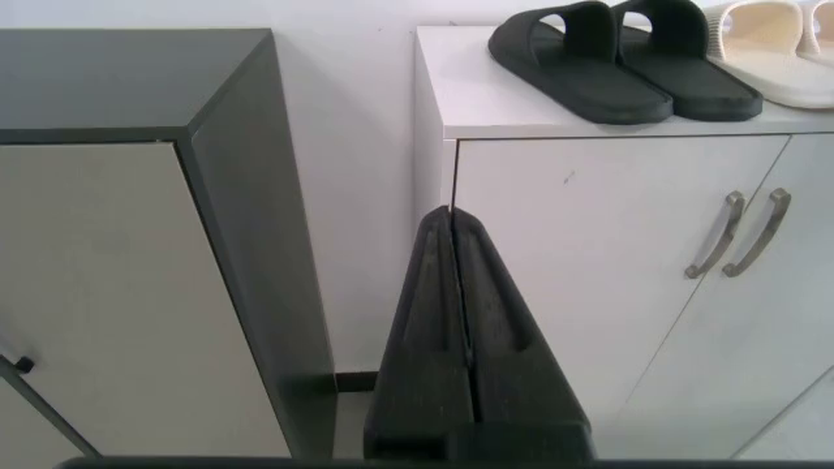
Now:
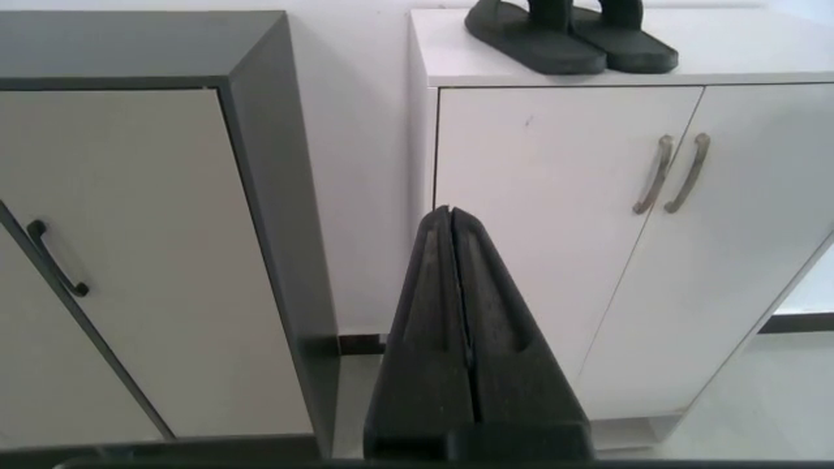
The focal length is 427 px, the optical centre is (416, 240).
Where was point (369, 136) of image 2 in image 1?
[368, 167]
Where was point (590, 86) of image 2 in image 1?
[649, 136]
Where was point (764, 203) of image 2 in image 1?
out of view
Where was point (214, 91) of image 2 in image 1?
[170, 145]
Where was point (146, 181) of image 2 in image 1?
[92, 247]
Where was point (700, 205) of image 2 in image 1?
[765, 266]
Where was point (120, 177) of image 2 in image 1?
[59, 243]
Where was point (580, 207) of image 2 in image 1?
[623, 270]
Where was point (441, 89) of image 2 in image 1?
[460, 141]
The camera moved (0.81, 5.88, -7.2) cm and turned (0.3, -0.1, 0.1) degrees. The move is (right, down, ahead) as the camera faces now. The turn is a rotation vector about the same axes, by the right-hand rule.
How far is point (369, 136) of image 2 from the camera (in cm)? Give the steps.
Match in image 1: (368, 167)
Lens distortion: small
Corrected for the turn = (368, 167) rotated by (-0.3, 0.1, -0.1) degrees = (369, 169)
Shift in y = 169 − 136 = 33 px
Pixels from centre = 169 − 240 = -71 px
Depth = (focal length × move down − pixels from centre × move ahead) / shift = (427 × 5.88 − (-71) × (-7.2)) / 33 = (2510.76 − 511.2) / 33 = 1999.56 / 33 = 60.6 cm
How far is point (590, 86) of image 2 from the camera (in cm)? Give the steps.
Match in image 1: (649, 136)
Lens distortion: small
Corrected for the turn = (649, 136) rotated by (-0.3, 0.1, -0.1) degrees = (649, 138)
Shift in x = 649 − 590 = 59 px
Pixels from centre = 649 − 416 = 233 px
Depth = (focal length × move right − pixels from centre × move ahead) / shift = (427 × 0.81 − 233 × (-7.2)) / 59 = (345.87 − (-1677.6)) / 59 = 2023.47 / 59 = 34.3 cm
